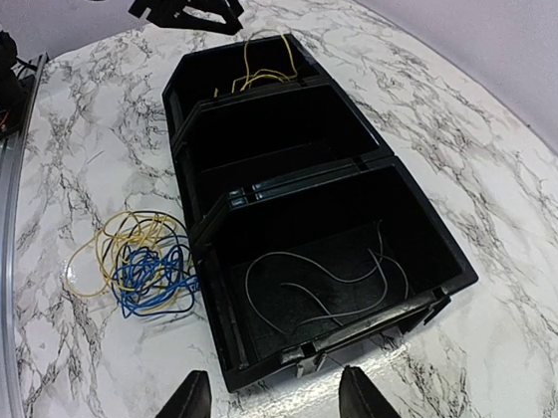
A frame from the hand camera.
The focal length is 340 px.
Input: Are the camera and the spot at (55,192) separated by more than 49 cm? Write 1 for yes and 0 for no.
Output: 0
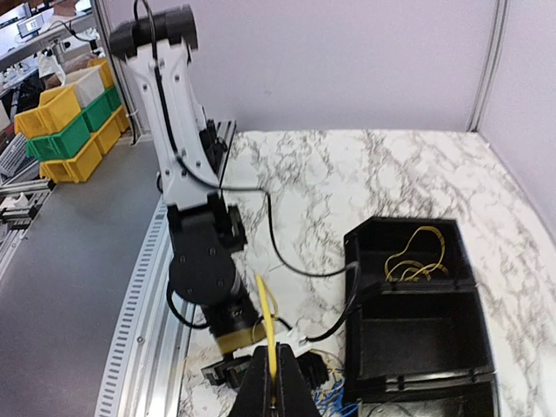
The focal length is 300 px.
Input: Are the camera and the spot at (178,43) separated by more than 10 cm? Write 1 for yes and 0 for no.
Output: 1
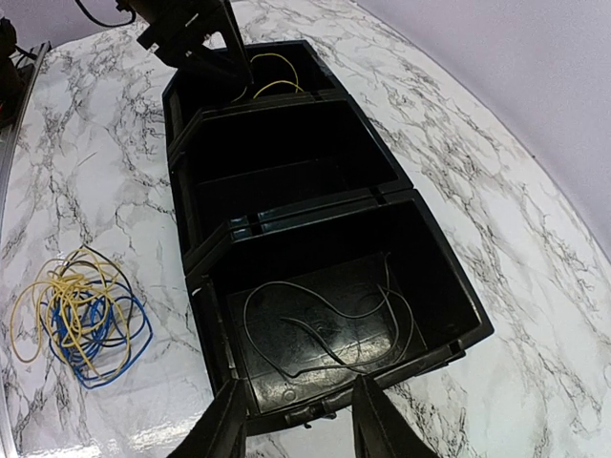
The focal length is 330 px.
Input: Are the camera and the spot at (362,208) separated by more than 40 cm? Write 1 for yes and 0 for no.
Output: 0
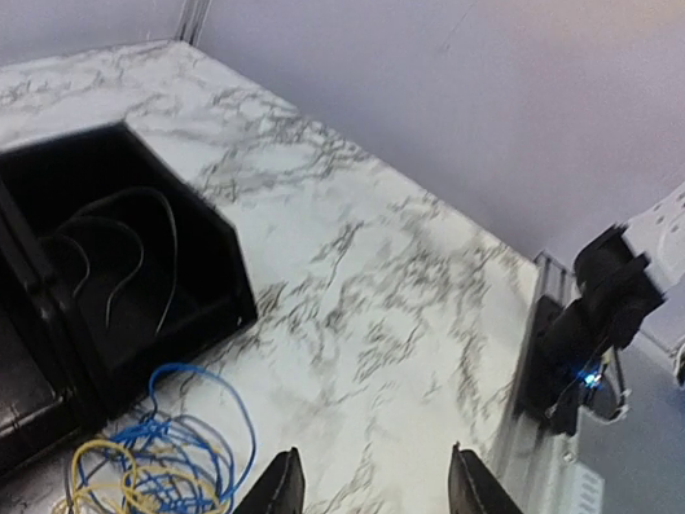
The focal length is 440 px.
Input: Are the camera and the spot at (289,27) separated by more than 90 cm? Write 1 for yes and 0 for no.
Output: 0
